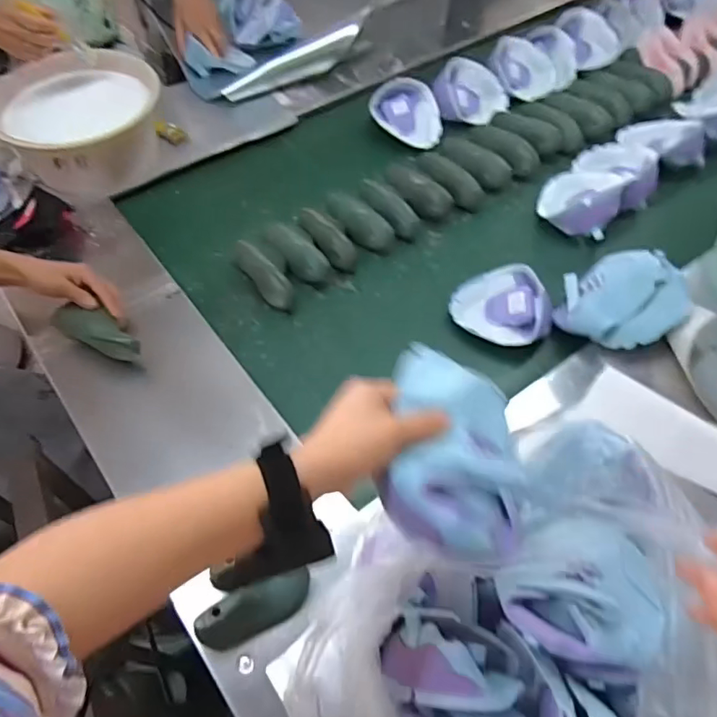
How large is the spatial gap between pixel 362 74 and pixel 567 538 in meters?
1.212

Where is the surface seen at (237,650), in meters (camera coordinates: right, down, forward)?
(-0.139, 0.335, 0.583)

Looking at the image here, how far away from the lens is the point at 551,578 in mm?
502

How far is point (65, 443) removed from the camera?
2.852 feet

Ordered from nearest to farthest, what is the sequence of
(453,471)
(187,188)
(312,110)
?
(453,471)
(187,188)
(312,110)

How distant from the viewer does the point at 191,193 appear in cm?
110.2

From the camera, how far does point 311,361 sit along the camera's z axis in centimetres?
88.8

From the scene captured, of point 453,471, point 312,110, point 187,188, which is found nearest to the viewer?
point 453,471

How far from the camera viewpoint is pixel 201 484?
32.0 centimetres

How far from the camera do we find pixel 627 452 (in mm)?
589

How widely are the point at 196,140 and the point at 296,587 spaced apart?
3.147 feet

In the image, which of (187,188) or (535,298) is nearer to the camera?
(535,298)

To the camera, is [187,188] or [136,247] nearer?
[136,247]

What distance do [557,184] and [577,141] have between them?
0.137 metres

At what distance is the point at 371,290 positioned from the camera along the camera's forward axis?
93.4 centimetres

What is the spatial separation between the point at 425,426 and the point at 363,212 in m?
0.706

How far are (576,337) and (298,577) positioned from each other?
57.1 centimetres

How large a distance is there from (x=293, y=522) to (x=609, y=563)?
33.2 centimetres

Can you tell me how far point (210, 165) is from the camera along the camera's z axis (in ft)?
3.838

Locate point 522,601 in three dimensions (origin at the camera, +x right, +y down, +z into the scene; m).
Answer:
(0.154, 0.230, 0.491)

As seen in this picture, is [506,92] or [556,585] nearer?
[556,585]

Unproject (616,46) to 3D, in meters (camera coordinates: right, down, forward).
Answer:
(0.611, -0.735, 1.365)

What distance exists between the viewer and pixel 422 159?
1.137 metres
